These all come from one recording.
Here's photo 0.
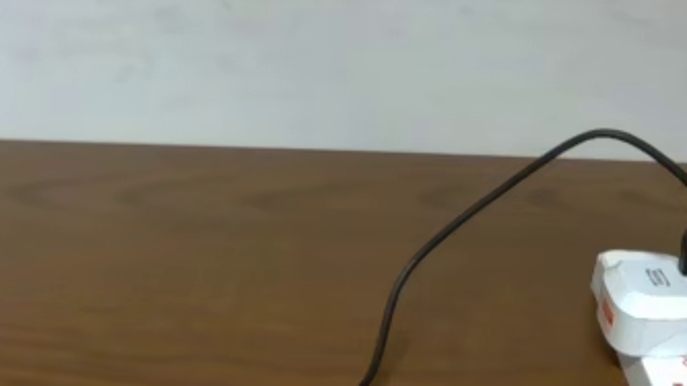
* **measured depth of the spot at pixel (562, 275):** 43cm
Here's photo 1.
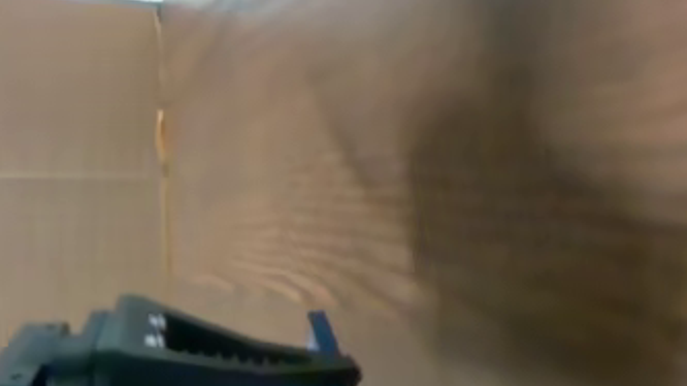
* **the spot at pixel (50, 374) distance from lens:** 17cm
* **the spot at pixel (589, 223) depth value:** 22cm
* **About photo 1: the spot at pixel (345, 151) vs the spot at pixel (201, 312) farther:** the spot at pixel (201, 312)
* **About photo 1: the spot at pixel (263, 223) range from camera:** 54cm
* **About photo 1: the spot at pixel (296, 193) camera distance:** 47cm
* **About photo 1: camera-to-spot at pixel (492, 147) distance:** 27cm
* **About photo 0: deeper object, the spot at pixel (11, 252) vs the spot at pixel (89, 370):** the spot at pixel (11, 252)
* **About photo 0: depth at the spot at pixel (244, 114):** 63cm
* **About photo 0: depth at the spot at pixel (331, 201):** 54cm
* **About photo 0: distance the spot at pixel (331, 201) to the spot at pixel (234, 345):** 18cm
